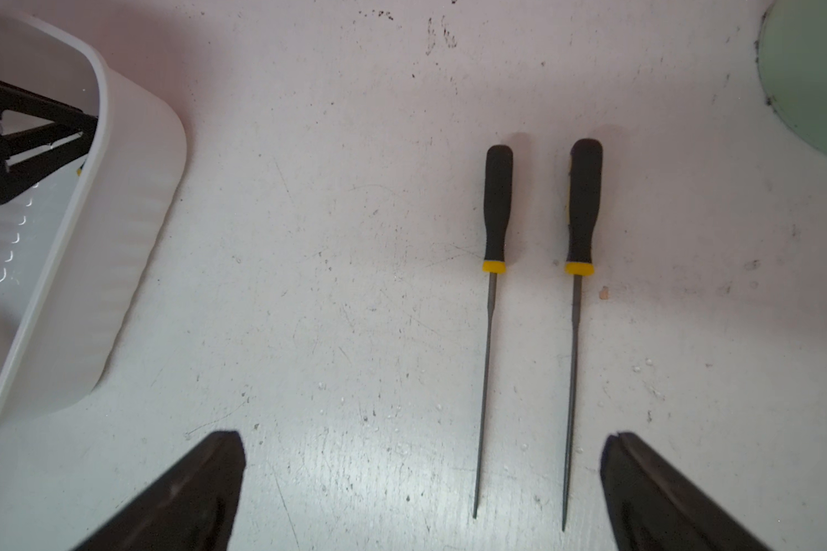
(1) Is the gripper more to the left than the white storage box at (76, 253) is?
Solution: No
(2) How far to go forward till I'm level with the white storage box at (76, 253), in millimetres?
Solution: Roughly 129 mm
